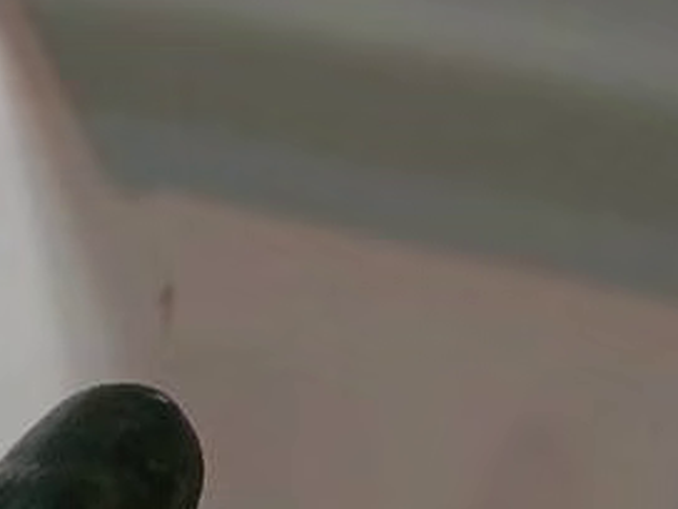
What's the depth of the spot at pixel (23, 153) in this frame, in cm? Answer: Roughly 16.0 cm from the viewpoint.
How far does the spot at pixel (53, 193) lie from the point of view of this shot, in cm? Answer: The depth is 15.9 cm.
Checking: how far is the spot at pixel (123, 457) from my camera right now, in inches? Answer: It's roughly 3.3 in from the lens.
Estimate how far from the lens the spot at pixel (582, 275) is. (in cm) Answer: The depth is 13.3 cm.
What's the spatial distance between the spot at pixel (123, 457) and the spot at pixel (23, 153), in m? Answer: They're about 0.089 m apart.
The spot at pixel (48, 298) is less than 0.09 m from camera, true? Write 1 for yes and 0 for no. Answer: 0
